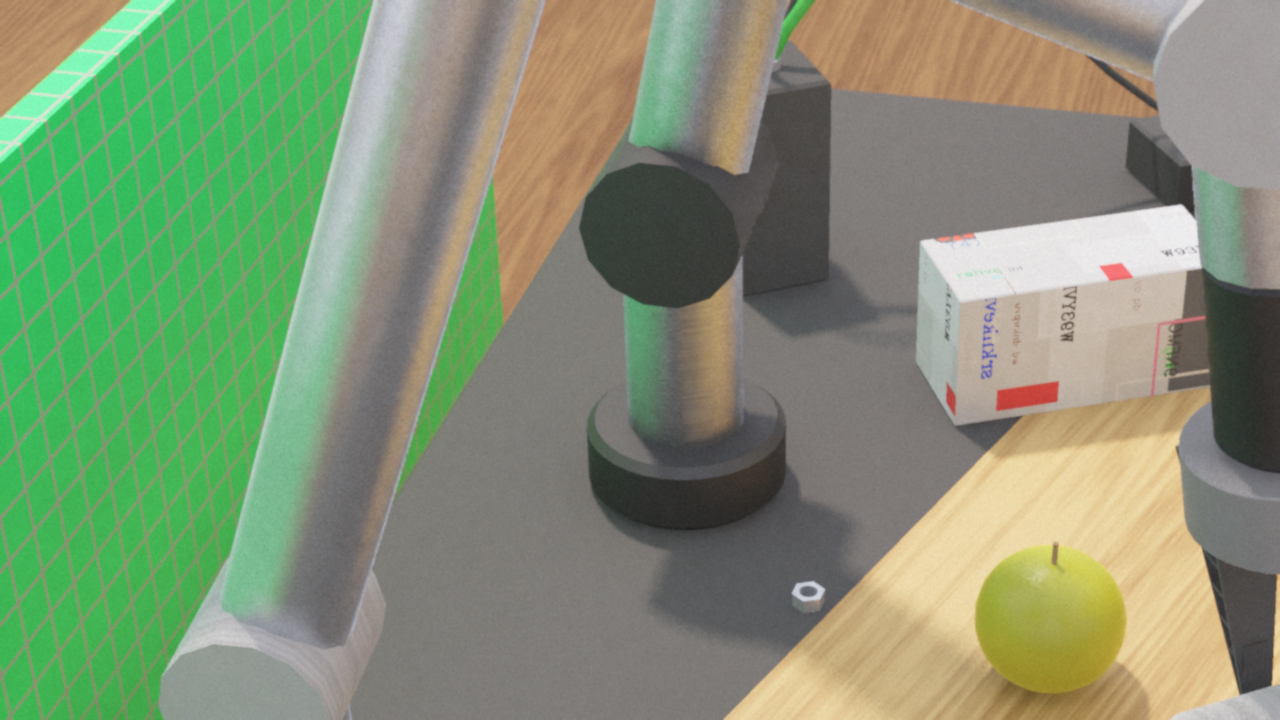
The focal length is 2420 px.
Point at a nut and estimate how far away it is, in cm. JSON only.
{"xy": [808, 597], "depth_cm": 105.9}
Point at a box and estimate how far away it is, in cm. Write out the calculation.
Location: (1062, 315)
Endpoints: (1046, 224), (1071, 407)
Apparent size = √((1071 - 1046)² + (407 - 224)²) = 185 px
True size ≈ 9.1 cm
Depth = focal length · true size / apparent size = 2420 · 9.1 / 185 = 119.0 cm
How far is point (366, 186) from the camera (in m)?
0.75
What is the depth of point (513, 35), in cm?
71.9
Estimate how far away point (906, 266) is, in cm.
131.5
